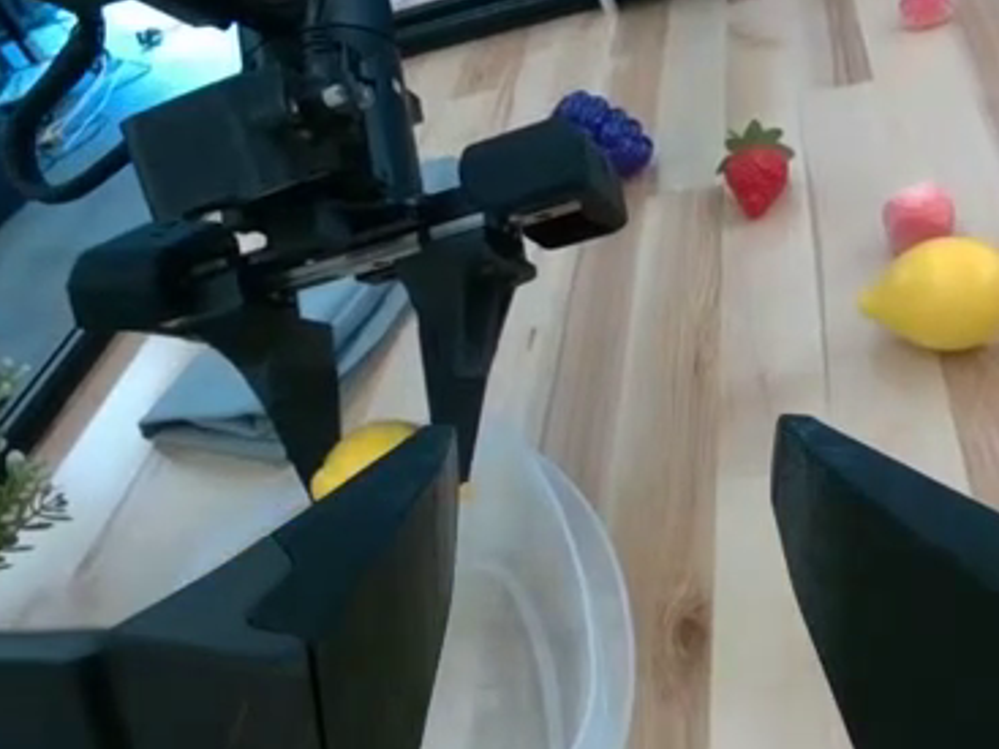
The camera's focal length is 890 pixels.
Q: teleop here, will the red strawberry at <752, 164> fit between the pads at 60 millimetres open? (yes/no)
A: Yes.
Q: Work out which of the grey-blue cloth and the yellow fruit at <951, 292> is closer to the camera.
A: yellow fruit
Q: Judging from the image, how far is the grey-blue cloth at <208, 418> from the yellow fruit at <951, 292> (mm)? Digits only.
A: 346
